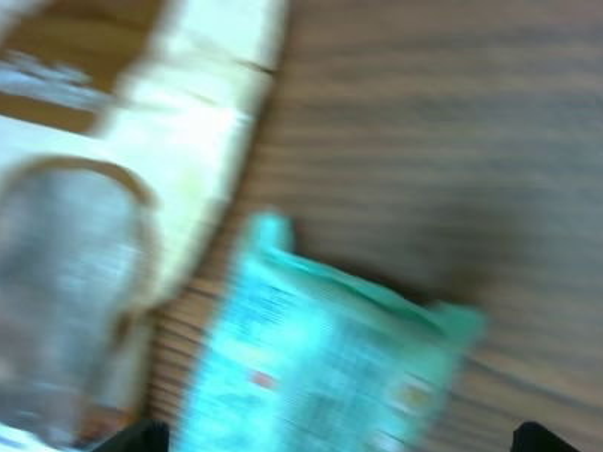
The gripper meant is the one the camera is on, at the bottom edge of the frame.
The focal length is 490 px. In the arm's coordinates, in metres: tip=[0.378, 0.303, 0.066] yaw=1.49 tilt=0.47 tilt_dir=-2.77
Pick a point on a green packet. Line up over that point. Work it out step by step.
Green packet: at (331, 359)
Going straight down, the gripper lands at: (386, 388)
Error right in the image ≈ -0.017 m
Error up in the image ≈ 0.007 m
Image right, in the arm's axes = (cos(yaw), sin(yaw)) = (cos(1.49), sin(1.49)) = (0.081, 0.997)
Image up, in the arm's axes = (-sin(yaw), cos(yaw)) = (-0.997, 0.081)
Move = error right × image right + error up × image up = -0.017 × (0.081, 0.997) + 0.007 × (-0.997, 0.081) = (-0.008, -0.016) m
Goal = tip + move = (0.378, 0.303) + (-0.008, -0.016) = (0.370, 0.287) m
Length of the move = √((-0.008)² + (-0.016)²) = 0.018 m
Already lined up (within 0.02 m)? 0.018 < 0.02, so yes
